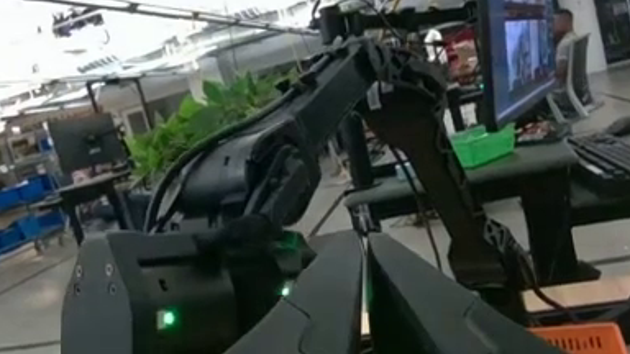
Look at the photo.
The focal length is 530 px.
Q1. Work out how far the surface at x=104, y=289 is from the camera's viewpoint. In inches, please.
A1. 9.3in.

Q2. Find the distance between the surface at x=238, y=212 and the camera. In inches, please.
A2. 11.6in.

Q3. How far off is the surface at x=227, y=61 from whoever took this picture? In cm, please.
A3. 487.4cm.

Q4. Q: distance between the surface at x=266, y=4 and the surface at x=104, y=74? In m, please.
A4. 1.685m.

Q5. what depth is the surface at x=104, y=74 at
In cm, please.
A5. 490.6cm.

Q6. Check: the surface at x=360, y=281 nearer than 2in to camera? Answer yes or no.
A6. No.

